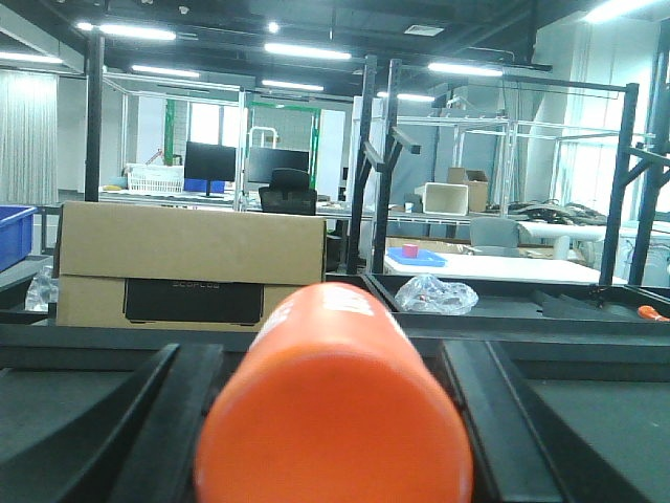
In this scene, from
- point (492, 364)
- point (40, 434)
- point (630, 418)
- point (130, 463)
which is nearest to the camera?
point (130, 463)

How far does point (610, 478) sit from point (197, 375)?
0.069 m

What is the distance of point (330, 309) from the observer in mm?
108

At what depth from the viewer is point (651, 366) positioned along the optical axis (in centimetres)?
105.6

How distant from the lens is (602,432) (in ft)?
2.703

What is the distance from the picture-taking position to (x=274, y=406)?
8.3cm

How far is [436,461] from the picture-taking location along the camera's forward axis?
80 mm

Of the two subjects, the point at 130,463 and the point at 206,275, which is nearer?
the point at 130,463

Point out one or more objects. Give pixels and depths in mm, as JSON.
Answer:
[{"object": "larger orange cylinder", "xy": [335, 420], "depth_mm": 82}]

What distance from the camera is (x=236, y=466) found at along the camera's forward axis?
3.17 inches

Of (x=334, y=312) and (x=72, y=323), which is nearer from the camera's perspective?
(x=334, y=312)

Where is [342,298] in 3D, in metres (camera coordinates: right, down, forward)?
(0.005, 0.016, 0.121)

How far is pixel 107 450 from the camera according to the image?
2.90 inches

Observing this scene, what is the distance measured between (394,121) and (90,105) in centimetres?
99.9

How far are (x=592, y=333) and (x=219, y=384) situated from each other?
1.375m

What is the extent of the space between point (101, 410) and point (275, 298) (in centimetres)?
86.6

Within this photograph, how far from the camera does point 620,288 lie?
1871mm

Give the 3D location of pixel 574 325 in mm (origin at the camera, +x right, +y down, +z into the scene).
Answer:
(609, 233, 1272)
